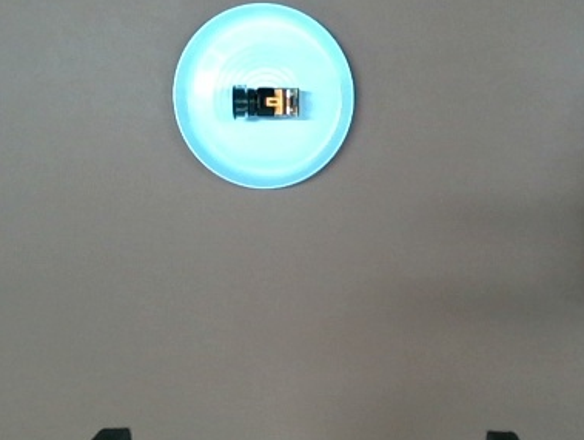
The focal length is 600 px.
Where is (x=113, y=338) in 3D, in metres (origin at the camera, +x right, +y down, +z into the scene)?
(-0.203, 0.136, 0.698)

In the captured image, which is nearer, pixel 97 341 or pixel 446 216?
pixel 446 216

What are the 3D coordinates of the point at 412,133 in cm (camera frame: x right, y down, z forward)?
(12.7, -9.1, 62.6)

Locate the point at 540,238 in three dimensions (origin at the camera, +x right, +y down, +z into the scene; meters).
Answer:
(0.270, 0.020, 0.628)

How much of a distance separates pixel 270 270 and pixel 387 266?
0.424 ft

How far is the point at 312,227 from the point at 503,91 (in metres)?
0.247

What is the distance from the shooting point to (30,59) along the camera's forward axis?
65.7 centimetres

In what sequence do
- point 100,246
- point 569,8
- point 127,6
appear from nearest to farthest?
point 569,8 < point 127,6 < point 100,246

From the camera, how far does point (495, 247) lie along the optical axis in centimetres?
63.5

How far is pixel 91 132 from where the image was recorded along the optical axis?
663 mm

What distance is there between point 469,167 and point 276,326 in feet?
0.903

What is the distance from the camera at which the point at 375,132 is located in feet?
2.066

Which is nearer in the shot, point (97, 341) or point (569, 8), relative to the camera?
point (569, 8)

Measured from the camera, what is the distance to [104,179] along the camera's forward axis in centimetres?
67.0

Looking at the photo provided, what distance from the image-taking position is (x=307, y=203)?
0.649 meters

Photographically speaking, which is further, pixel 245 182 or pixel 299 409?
pixel 299 409

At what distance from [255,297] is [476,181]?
0.274 m

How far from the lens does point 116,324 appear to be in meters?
0.695

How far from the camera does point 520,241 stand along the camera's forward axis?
631 millimetres

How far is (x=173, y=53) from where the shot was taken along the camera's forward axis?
640 millimetres

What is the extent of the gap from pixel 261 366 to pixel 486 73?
40.5 centimetres

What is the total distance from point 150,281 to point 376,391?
28.5 cm

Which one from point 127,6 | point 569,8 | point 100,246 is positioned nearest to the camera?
point 569,8
